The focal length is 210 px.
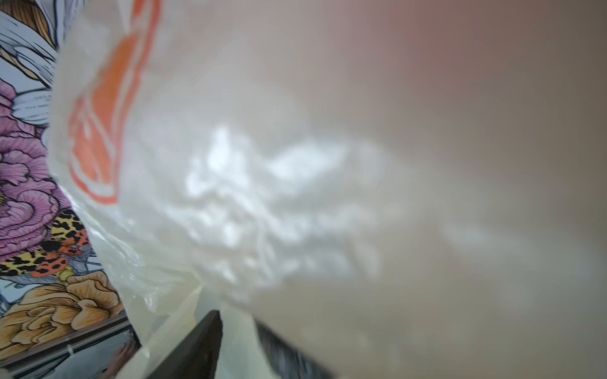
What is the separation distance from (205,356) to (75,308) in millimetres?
685

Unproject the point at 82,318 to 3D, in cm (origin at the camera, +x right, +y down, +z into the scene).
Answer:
(-54.1, 27.5, 53.2)

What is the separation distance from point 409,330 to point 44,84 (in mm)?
518

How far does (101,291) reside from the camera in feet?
1.74

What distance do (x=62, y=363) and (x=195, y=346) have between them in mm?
786

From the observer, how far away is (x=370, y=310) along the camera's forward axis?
0.11 meters

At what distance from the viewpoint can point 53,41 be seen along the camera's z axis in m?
0.29

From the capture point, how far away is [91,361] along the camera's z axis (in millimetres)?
571

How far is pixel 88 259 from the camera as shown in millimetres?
471

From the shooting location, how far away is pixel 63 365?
0.53 m

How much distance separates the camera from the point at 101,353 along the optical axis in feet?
1.92

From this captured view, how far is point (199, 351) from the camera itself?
0.236 feet

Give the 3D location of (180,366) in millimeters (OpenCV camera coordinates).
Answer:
(-35, 46, 63)

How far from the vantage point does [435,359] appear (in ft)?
0.33

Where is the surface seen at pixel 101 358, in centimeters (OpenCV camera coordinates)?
(-54.5, 40.9, 58.7)
